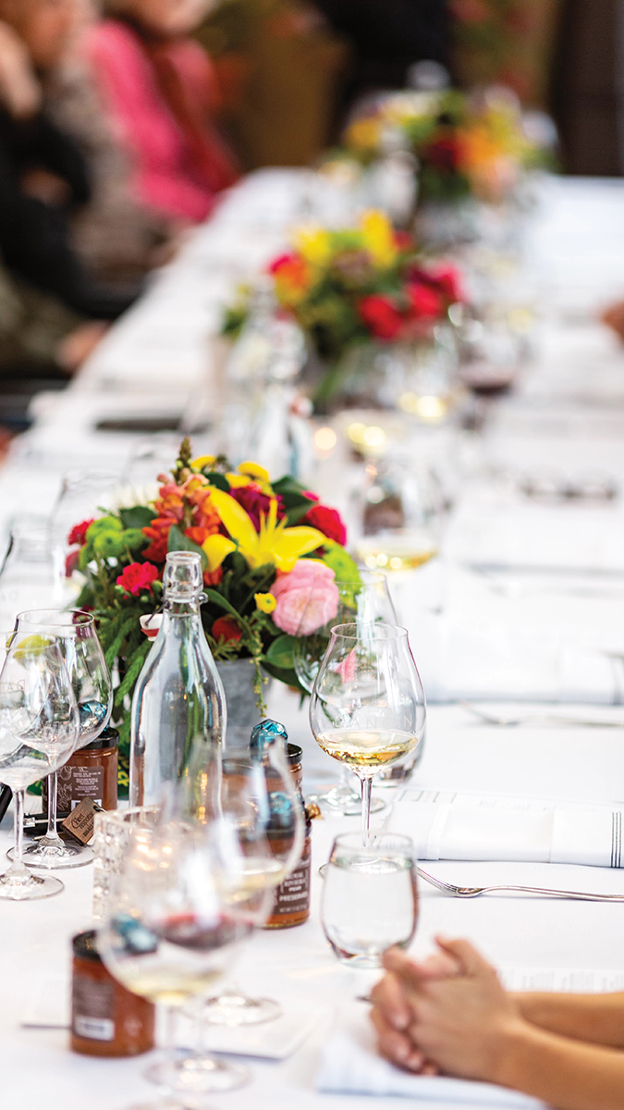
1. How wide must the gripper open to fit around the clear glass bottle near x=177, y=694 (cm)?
about 7.6 cm
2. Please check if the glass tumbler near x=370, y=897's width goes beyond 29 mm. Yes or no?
yes
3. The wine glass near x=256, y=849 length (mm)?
about 220 mm
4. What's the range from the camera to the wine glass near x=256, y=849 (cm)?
about 154.7 cm
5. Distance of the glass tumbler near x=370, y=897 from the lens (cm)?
about 167.4 cm
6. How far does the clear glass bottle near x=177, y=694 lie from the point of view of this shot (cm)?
about 191.2 cm
